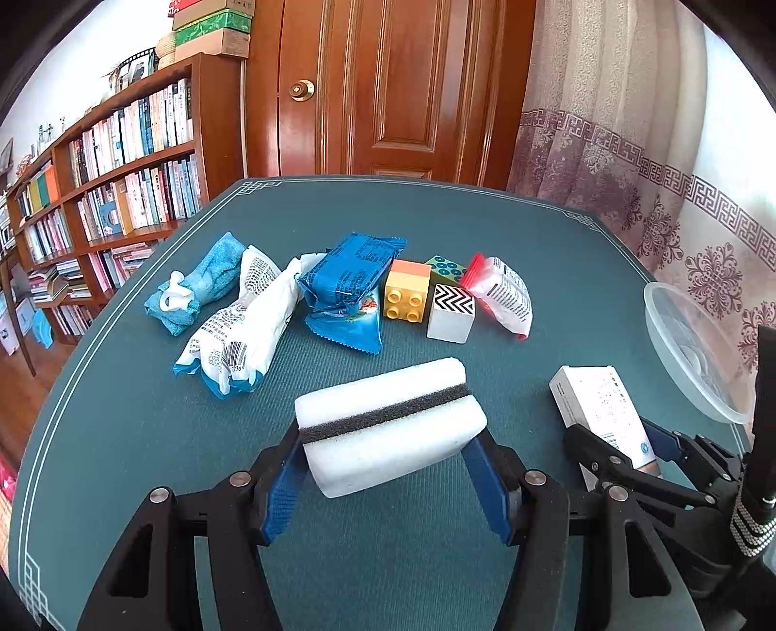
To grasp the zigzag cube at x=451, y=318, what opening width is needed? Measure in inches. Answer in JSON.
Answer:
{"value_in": 1.2}
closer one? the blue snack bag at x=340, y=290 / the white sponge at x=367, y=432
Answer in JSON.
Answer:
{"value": "white sponge"}
